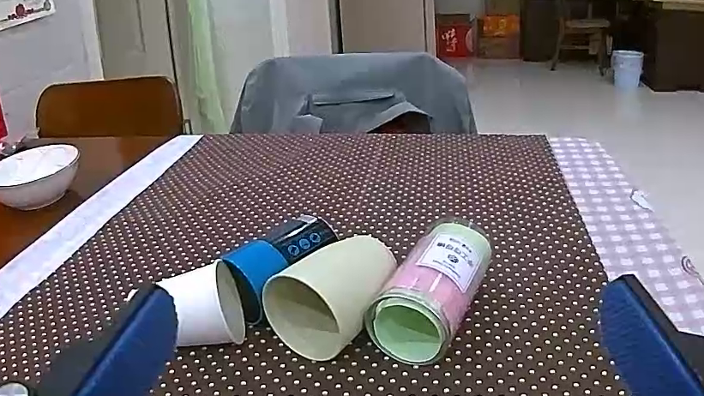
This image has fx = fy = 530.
<question>Splitting the photo down the middle, which half would be wrong to throw away if the white paper cup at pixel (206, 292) is needed, right or left?</question>
<answer>Left</answer>
<question>A box must be placed so both the white paper cup and the pink-labelled jar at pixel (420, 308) are to its right in the image. Which one should it sit just beside, the white paper cup or the pink-labelled jar?</question>
<answer>The white paper cup</answer>
